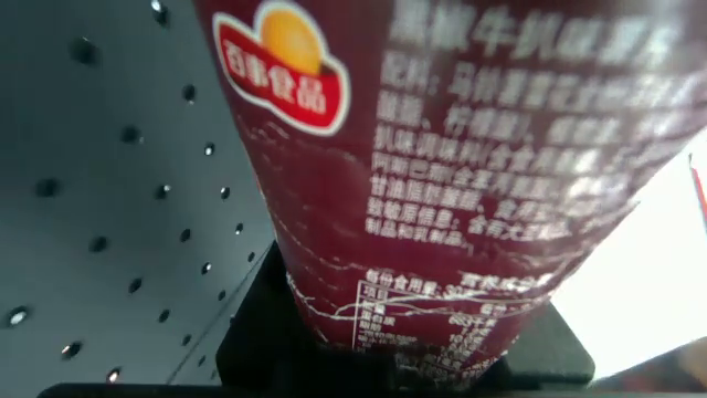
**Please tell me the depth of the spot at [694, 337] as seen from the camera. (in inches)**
It's about 9.5 in away.

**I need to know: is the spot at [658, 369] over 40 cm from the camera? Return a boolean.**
False

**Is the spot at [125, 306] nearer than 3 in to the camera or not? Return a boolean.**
False

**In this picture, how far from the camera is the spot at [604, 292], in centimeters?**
Somewhere near 26.1 cm.

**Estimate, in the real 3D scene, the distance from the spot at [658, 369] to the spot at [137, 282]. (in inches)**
I'd say 11.6 in.

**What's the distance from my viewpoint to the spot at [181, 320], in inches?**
Roughly 5.7 in.

